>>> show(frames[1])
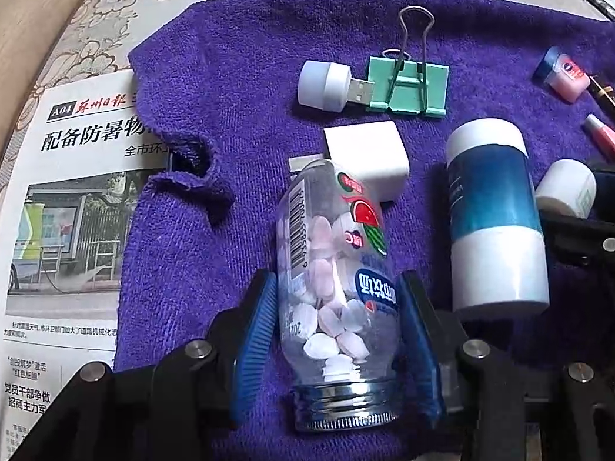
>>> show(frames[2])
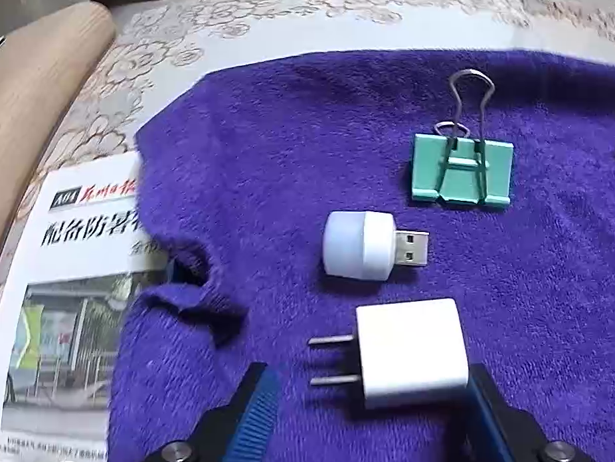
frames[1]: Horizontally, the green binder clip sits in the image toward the right.
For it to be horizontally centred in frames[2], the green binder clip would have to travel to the left.
